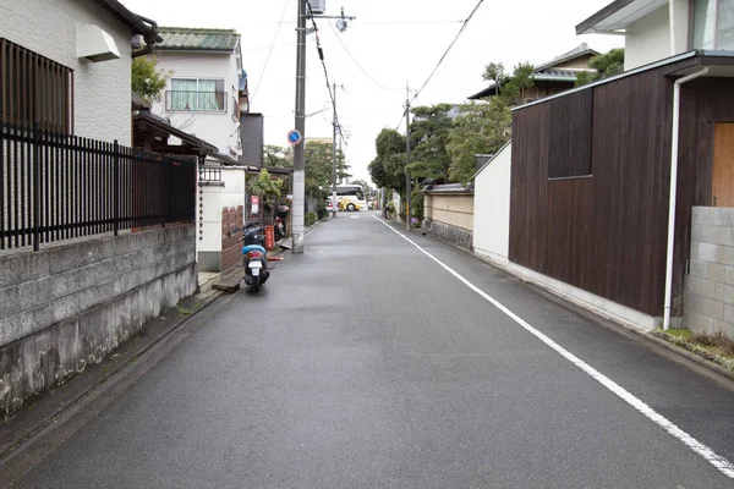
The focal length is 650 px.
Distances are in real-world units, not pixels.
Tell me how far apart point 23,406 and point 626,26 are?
15.1 metres

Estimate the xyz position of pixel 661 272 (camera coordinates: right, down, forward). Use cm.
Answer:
(401, 38, 881)

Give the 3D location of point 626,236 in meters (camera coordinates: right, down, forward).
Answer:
(3.98, -0.12, 9.90)

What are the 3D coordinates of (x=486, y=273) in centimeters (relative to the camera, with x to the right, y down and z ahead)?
(314, 76, 1700)

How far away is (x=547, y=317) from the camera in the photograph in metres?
10.3

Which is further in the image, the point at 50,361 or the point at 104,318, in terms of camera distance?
the point at 104,318

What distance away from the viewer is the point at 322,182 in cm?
5572

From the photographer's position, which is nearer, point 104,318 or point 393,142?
point 104,318

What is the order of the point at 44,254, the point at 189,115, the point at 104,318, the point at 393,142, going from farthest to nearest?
the point at 393,142 > the point at 189,115 > the point at 104,318 > the point at 44,254

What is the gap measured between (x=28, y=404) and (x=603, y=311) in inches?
339

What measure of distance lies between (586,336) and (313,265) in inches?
415

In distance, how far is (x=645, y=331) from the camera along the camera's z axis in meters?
8.93

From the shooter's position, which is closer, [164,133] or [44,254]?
[44,254]

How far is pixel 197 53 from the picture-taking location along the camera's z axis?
26.0 meters

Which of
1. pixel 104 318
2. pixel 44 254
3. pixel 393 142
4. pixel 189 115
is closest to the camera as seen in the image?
pixel 44 254

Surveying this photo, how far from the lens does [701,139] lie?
8680mm

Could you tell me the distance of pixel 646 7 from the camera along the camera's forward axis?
13922 mm

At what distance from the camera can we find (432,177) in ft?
127

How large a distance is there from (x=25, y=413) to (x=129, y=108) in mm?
7319

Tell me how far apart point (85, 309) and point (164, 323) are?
8.23 ft

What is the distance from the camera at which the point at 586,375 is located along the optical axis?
22.0ft

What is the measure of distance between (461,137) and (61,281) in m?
22.6

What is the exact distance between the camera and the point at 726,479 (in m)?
4.17
